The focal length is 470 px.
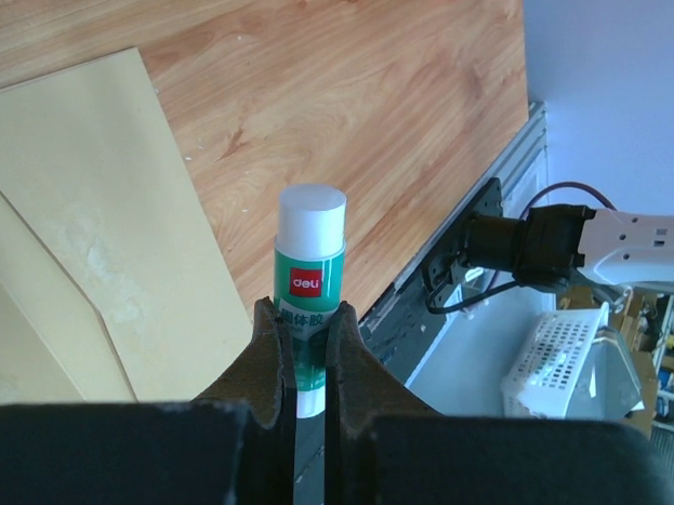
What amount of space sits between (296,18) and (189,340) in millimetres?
226

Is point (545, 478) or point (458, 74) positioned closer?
point (545, 478)

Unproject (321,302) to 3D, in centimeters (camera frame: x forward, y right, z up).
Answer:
(12.6, -0.4, -1.3)

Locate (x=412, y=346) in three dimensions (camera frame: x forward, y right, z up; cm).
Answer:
(51.3, 8.2, -10.3)

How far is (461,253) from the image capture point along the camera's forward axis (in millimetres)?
558

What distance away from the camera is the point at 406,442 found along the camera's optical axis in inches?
1.26

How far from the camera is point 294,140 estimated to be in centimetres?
33.4

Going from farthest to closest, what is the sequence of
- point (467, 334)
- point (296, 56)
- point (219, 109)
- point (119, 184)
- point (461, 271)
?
point (467, 334) > point (461, 271) > point (296, 56) > point (219, 109) > point (119, 184)

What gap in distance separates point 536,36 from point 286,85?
0.533 meters

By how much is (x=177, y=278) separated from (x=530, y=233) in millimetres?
378

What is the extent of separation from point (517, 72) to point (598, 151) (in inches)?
8.51

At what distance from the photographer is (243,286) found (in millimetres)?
319

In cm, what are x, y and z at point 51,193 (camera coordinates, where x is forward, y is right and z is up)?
(21.4, -13.5, 2.8)

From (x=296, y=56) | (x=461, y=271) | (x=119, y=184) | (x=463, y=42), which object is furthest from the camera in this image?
(x=461, y=271)

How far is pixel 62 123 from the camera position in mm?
213

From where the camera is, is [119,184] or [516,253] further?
[516,253]

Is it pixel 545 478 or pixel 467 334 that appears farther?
pixel 467 334

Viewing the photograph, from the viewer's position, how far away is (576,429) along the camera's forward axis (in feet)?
0.108

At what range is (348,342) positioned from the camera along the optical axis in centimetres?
10.8

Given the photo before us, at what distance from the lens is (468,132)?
553mm

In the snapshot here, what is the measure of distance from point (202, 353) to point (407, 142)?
0.276m

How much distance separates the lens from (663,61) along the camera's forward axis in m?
0.627

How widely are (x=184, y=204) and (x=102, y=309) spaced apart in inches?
2.92
